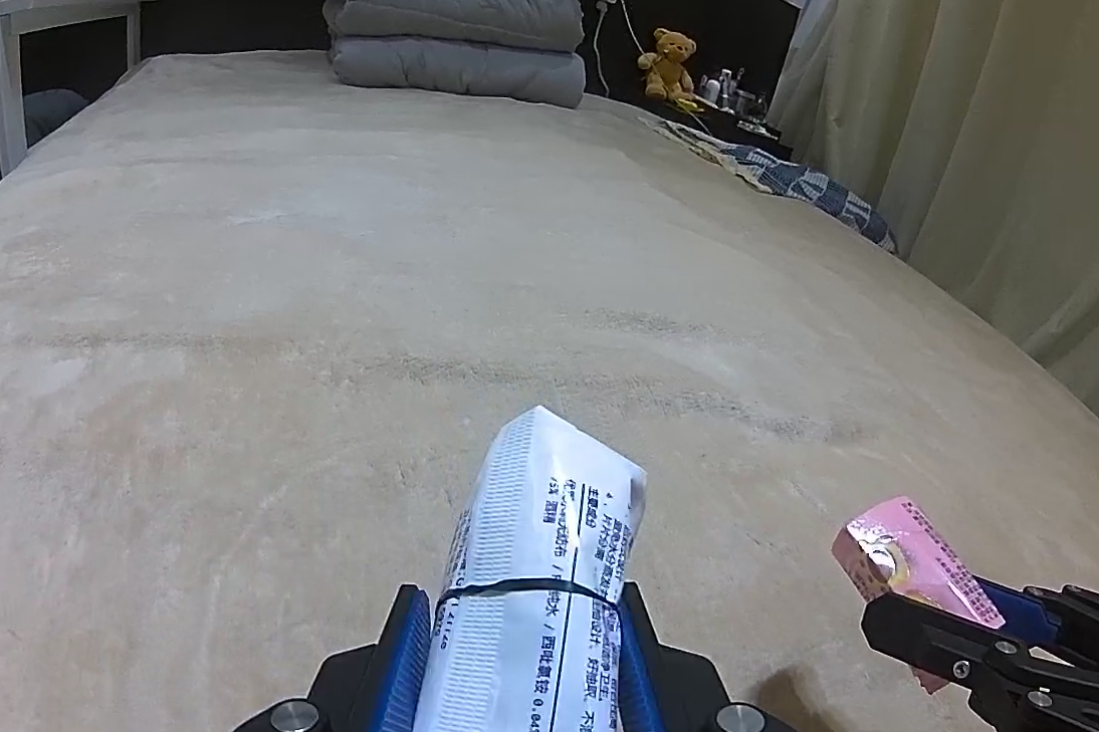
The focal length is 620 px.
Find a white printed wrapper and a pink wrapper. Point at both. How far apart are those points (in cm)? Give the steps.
White printed wrapper: at (535, 633), depth ~ 10.3 cm
Pink wrapper: at (910, 556), depth ~ 17.0 cm
Offset across the image ~ 12.2 cm
Depth offset = 17.0 - 10.3 = 6.7 cm
Total distance = sqrt(offset across the image**2 + depth offset**2) = sqrt(12.2**2 + 6.7**2) = 13.9 cm
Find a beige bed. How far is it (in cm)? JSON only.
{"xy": [217, 339], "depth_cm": 30.0}
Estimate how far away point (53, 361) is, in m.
0.253
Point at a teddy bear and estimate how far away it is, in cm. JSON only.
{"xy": [671, 59], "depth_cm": 173.4}
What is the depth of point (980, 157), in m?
1.113
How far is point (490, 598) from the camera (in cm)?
10.8
